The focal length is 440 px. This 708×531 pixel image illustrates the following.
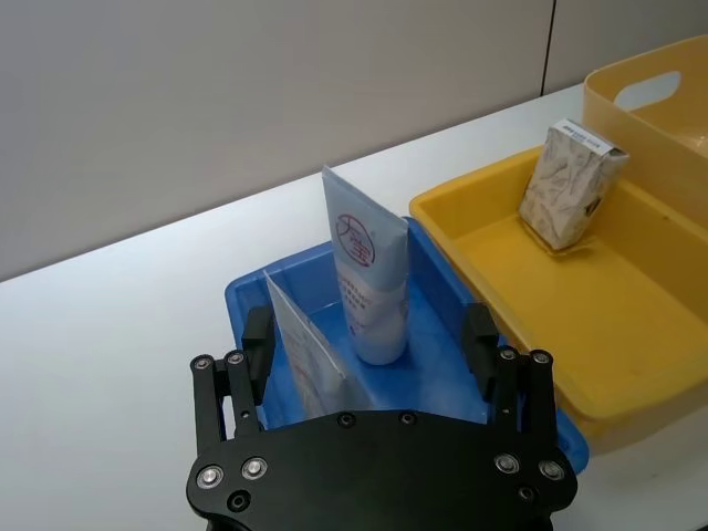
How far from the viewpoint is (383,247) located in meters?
0.27

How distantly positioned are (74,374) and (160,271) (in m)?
0.13

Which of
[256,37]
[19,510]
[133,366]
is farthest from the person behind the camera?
[256,37]

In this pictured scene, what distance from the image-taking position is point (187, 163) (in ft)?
1.67

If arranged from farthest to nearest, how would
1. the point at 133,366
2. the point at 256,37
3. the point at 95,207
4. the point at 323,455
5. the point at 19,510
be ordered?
the point at 95,207 > the point at 256,37 > the point at 133,366 > the point at 19,510 > the point at 323,455

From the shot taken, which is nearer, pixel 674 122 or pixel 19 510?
pixel 19 510

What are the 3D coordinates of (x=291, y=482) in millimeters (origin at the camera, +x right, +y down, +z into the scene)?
(-15, 52, 103)

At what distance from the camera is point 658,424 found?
0.32m

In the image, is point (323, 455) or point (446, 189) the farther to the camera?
point (446, 189)

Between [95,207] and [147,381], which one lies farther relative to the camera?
[95,207]

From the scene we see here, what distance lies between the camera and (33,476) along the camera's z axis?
1.144ft

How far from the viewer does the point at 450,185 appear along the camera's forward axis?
420 mm

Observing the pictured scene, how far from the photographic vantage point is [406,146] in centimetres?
59.1

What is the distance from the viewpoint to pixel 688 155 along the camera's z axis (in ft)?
1.08

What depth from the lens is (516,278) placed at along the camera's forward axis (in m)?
0.42

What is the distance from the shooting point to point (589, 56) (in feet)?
2.14

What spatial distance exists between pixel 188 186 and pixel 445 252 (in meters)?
0.33

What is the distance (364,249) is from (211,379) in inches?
5.95

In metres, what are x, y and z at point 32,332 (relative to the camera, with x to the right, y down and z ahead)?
(-0.329, 0.068, 0.442)

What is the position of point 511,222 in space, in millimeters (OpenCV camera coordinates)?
(173, -48, 475)

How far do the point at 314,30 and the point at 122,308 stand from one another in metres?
0.36

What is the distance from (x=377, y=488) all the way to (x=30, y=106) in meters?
0.48

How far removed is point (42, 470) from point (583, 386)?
17.39 inches
